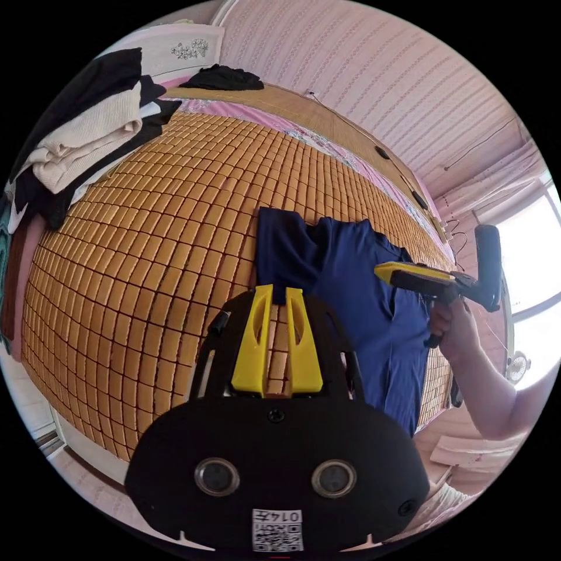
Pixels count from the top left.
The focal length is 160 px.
Prompt: Do you think the spot at pixel (300, 249) or the spot at pixel (394, 319) is closer to the camera? Use a full sentence.
Response: In this photo, of the spot at pixel (300, 249) and the spot at pixel (394, 319), the one closer to the camera is the spot at pixel (300, 249).

Prompt: For the log: distance between the spot at pixel (300, 249) and the spot at pixel (280, 178) in inches? Use a full sentence.
Response: distance from the spot at pixel (300, 249) to the spot at pixel (280, 178) is roughly 8.0 inches

Prompt: Please identify which of the spot at pixel (368, 374) and the spot at pixel (304, 372) is nearest the camera. Use a full sentence.
Response: Looking at the spot at pixel (368, 374) and the spot at pixel (304, 372), what sits nearer the lens is the spot at pixel (304, 372).

Prompt: Would the spot at pixel (183, 175) be more than 4 inches from the camera in this shot? (Y/N)
Response: Y.

Prompt: Depth check: is the spot at pixel (280, 178) in front of the spot at pixel (378, 169) from the camera's point of view? (Y/N)
Response: Y.

